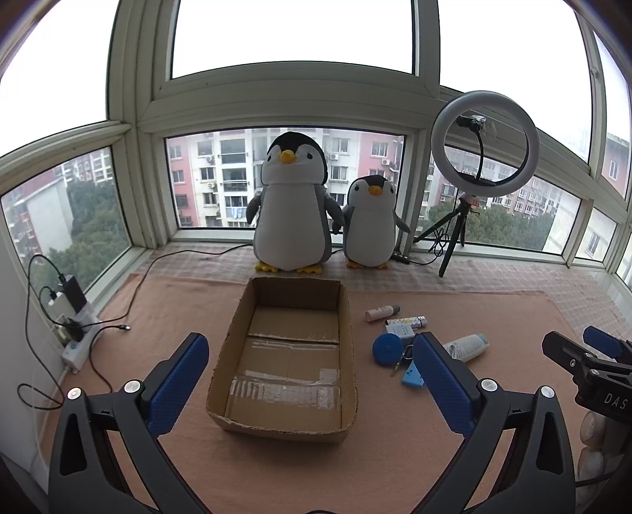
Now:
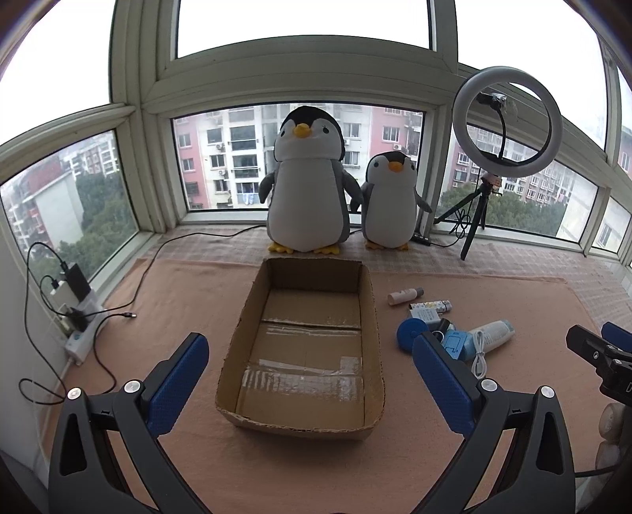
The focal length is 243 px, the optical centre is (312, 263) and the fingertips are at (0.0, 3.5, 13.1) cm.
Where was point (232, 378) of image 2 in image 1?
[221, 387]
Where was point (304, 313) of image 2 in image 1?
[287, 329]
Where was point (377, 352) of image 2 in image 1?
[351, 364]
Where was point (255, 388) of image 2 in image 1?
[242, 396]
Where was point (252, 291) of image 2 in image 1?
[240, 308]
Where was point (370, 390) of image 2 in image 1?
[346, 399]
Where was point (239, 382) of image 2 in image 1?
[227, 391]
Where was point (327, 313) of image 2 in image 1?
[308, 329]
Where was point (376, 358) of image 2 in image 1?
[351, 370]
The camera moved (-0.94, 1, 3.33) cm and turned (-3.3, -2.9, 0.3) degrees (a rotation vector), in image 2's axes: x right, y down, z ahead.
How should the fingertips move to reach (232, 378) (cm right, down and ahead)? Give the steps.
Same point in image 1: (221, 387)
Lens distortion: too large to triangulate
Estimated depth ≈ 25.0 cm
Right of the camera ≈ -9.3 cm
Down from the camera ≈ 13.4 cm
Offset = (right, down, depth) - fingertips = (-9.3, 13.4, 25.0) - (0.0, 3.5, 13.1) = (-9.3, 9.9, 11.9) cm
Is that point where the fingertips would close? no
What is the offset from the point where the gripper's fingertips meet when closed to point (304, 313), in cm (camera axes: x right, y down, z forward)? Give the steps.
Same point in image 1: (287, 329)
Lens distortion: small
Corrected for the turn = (287, 329) rotated by (3.3, 2.9, -0.3) degrees = (300, 314)
Disparity in x = 300 - 304 = -4 px, too small to triangulate
Estimated depth ≈ 37.6 cm
Right of the camera ≈ -1.3 cm
Down from the camera ≈ 7.9 cm
Offset = (right, down, depth) - fingertips = (-1.3, 7.9, 37.6) - (0.0, 3.5, 13.1) = (-1.3, 4.4, 24.5) cm
Is that point where the fingertips would close? no
